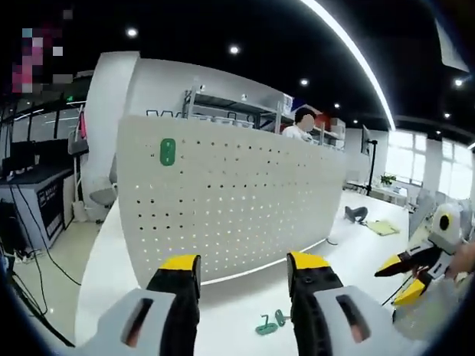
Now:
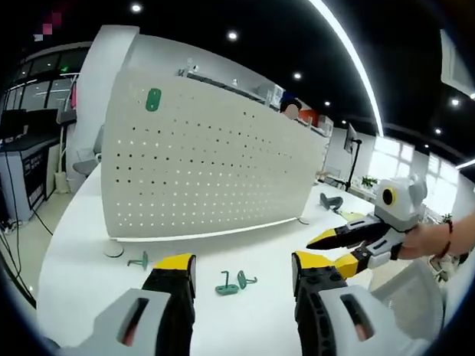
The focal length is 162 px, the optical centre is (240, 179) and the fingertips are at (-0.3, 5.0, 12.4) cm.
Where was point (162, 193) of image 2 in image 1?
[188, 236]
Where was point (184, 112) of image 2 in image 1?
[201, 158]
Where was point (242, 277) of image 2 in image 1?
[280, 315]
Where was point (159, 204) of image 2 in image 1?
[188, 246]
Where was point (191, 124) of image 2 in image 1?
[207, 167]
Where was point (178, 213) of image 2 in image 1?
[207, 252]
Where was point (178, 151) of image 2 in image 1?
[197, 193]
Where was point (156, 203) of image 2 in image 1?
[184, 245]
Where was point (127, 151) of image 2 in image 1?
[147, 196]
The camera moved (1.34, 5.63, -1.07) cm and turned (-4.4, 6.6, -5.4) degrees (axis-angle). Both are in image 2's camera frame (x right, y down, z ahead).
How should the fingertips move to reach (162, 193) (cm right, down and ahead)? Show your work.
In image 1: (188, 236)
Lens distortion: too large to triangulate
Depth ≈ 31.5 cm
Right of the camera ≈ -16.7 cm
Down from the camera ≈ 3.0 cm
Offset = (right, down, depth) - fingertips = (-16.7, 3.0, 31.5) - (-0.3, 5.0, 12.4) = (-16.4, -2.0, 19.1) cm
Between the fingers? no
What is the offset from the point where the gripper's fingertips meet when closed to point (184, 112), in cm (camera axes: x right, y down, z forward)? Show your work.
In image 1: (201, 158)
Lens distortion: too large to triangulate
Depth ≈ 28.5 cm
Right of the camera ≈ -11.1 cm
Down from the camera ≈ -13.1 cm
Offset = (right, down, depth) - fingertips = (-11.1, -13.1, 28.5) - (-0.3, 5.0, 12.4) = (-10.8, -18.1, 16.1) cm
Between the fingers? no
